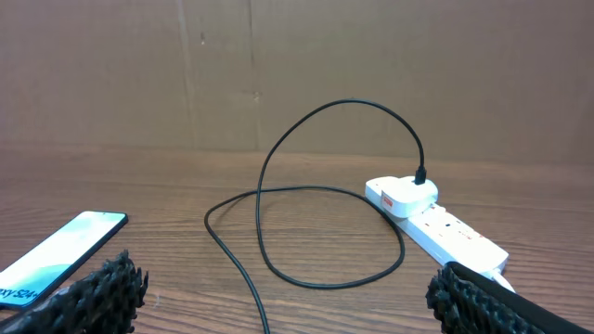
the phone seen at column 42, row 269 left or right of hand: left
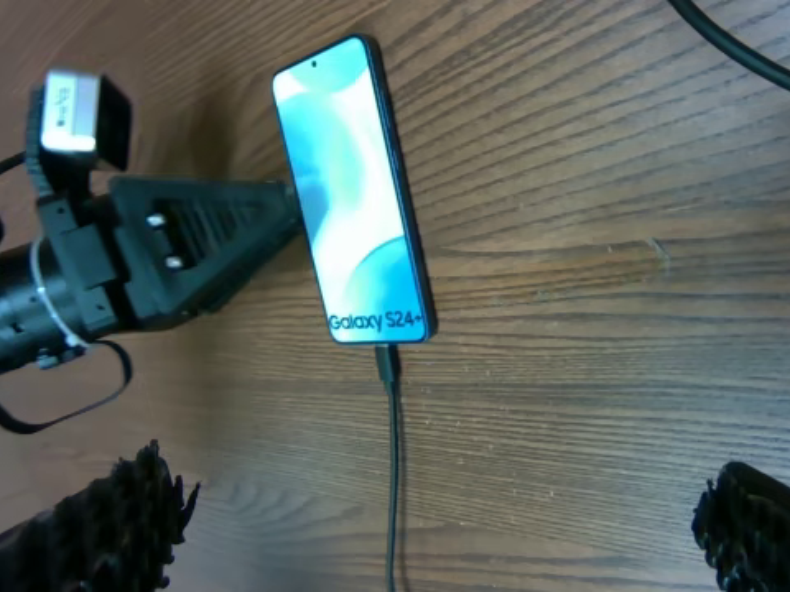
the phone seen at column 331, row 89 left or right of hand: left
